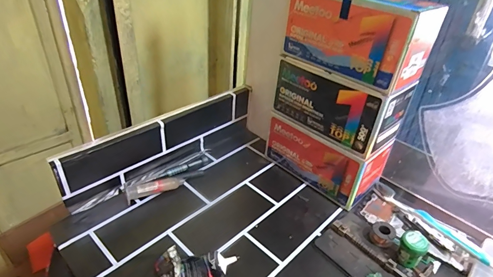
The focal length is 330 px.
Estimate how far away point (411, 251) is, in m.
0.40
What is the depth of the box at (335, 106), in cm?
48.7
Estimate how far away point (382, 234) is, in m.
0.43
